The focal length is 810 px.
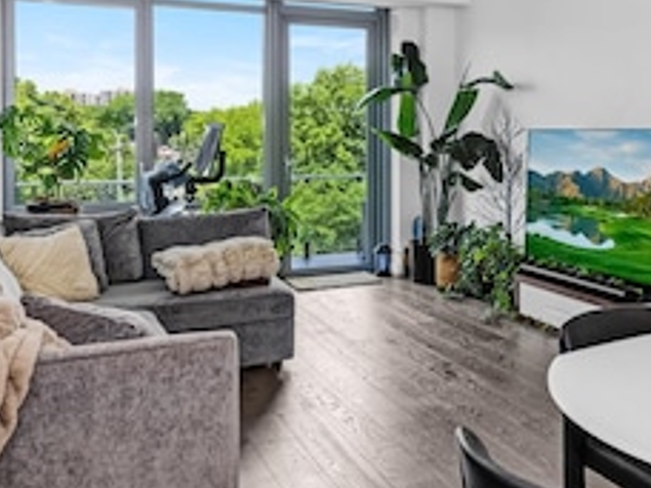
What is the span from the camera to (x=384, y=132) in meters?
6.60

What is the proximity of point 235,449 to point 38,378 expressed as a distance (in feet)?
1.67

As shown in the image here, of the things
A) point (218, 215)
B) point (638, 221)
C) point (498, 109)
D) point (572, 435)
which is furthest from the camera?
point (498, 109)

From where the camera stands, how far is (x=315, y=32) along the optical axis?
24.0 ft

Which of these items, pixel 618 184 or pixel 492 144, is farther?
pixel 492 144

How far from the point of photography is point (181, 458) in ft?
7.68

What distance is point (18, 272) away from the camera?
4619 mm

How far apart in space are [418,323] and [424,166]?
166 centimetres

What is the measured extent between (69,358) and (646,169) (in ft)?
10.2

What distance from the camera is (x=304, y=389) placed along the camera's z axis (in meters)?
4.33

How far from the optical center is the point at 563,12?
17.6 ft

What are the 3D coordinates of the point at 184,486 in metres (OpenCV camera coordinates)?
(-0.32, 0.61, 2.35)

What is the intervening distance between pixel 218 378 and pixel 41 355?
412 mm

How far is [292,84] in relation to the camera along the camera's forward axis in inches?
287

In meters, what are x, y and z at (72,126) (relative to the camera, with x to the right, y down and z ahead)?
(-1.67, -0.85, 6.33)

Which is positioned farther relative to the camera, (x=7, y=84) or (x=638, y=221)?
(x=7, y=84)

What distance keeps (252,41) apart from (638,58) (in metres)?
3.59

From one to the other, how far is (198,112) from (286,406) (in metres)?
3.65

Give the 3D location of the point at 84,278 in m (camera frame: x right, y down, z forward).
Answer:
(-1.14, 0.15, 4.65)

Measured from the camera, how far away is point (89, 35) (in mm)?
6876

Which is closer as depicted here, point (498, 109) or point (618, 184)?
point (618, 184)

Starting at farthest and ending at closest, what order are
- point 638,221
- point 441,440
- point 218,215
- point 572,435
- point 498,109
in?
point 498,109, point 218,215, point 638,221, point 441,440, point 572,435

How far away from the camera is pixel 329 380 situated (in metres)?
4.44
